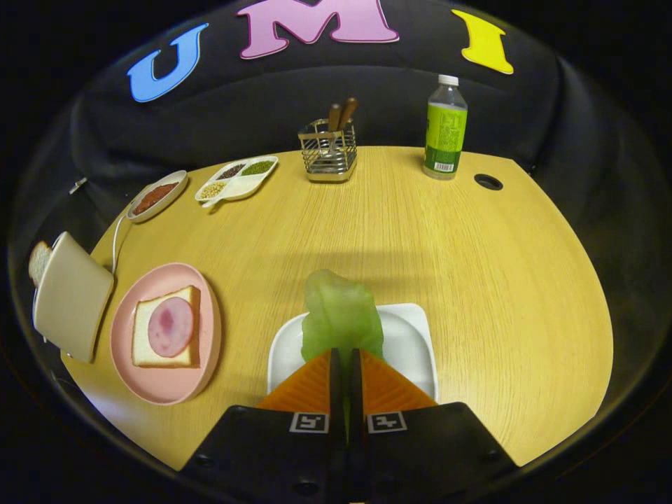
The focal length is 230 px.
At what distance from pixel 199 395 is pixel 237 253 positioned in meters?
0.211

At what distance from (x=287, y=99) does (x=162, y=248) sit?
471 millimetres

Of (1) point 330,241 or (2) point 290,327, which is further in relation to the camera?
(1) point 330,241

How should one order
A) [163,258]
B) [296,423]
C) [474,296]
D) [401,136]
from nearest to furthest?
[296,423]
[474,296]
[163,258]
[401,136]

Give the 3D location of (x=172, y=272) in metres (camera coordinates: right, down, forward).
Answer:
(-0.221, 0.029, 0.252)

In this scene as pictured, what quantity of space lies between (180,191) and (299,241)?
0.419m

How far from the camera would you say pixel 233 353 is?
194 millimetres

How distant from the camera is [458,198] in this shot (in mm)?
321

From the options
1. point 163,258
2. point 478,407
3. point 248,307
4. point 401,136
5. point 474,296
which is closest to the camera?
point 478,407

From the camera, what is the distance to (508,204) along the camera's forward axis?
30.0 centimetres

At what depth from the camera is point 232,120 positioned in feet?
1.564

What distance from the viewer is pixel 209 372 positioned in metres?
0.163

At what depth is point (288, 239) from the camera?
0.298 metres

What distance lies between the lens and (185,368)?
17.5 centimetres

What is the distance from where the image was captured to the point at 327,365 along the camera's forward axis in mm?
118

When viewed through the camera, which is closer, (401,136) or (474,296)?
(474,296)

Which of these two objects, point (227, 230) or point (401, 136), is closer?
point (227, 230)

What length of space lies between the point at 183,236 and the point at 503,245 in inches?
19.55

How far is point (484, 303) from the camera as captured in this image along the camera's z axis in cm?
19.4

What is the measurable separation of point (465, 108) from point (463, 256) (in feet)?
0.854

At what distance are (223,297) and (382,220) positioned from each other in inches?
9.11

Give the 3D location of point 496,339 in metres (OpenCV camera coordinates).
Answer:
(0.152, 0.095, 0.164)

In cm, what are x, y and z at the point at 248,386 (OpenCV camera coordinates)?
(-8.4, 14.2, 16.9)
